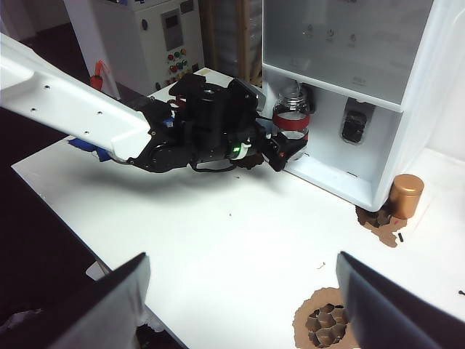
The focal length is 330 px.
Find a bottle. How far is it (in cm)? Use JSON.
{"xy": [291, 110], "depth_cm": 54.8}
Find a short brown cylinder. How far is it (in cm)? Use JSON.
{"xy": [407, 185], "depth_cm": 54.0}
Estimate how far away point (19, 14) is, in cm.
322.1
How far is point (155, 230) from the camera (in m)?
0.578
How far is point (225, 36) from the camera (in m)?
2.292
